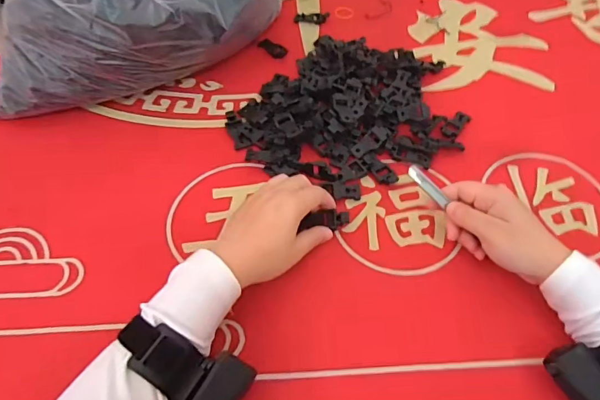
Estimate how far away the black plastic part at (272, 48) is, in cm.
62.4
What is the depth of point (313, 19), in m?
0.671
